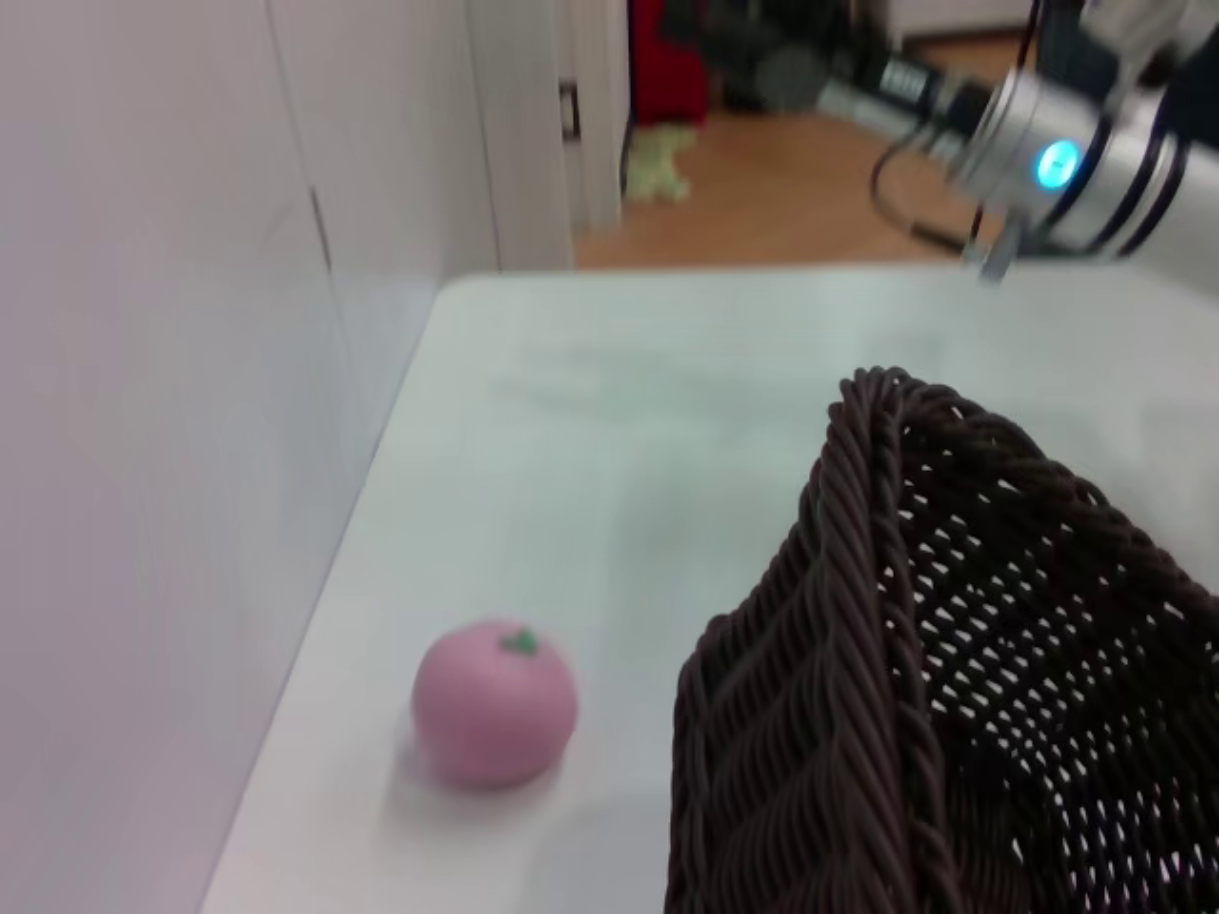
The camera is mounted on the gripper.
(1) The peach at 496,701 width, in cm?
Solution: 6.3 cm.
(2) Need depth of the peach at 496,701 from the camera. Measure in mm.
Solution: 432 mm.
